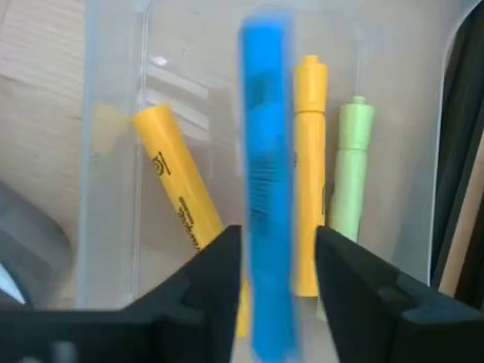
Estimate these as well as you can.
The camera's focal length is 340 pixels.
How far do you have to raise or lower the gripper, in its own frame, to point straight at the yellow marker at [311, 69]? Up: 5.2 centimeters.
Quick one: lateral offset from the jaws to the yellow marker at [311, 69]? Right: 2.0 centimeters.
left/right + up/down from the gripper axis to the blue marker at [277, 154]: Left: 0.1 centimeters, up: 2.7 centimeters.
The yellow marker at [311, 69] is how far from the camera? 16.7 centimeters.
